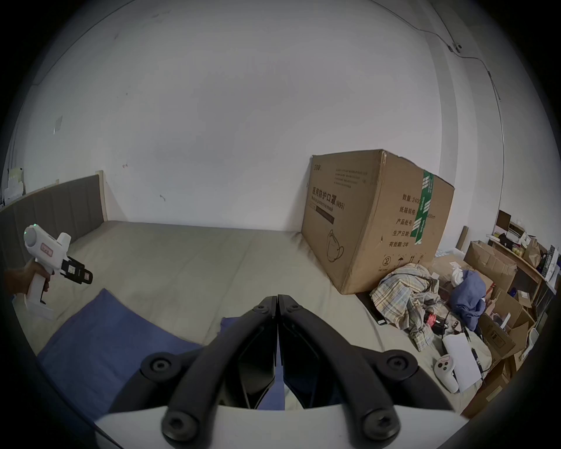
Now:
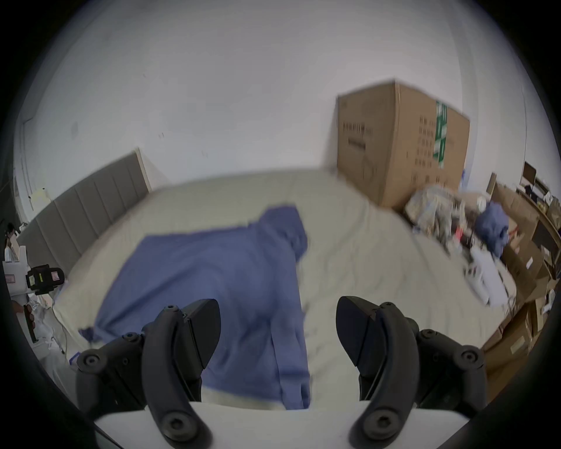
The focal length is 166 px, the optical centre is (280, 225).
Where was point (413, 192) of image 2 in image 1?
[382, 277]
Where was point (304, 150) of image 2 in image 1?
[267, 212]
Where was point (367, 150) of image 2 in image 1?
[335, 224]
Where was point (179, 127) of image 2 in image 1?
[144, 161]
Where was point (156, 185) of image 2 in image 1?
[112, 217]
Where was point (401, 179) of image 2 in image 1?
[371, 263]
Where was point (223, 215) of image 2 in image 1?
[160, 286]
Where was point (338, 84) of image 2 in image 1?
[315, 142]
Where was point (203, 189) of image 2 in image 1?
[152, 240]
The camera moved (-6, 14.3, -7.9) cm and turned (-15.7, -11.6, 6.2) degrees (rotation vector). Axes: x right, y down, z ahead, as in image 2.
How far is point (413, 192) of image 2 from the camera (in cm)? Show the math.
Match in image 1: (382, 277)
Lens distortion: too large to triangulate
Depth by eye ≈ 55.4 cm
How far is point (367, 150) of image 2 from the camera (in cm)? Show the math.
Match in image 1: (335, 224)
Lens distortion: too large to triangulate
Depth by eye ≈ 65.0 cm
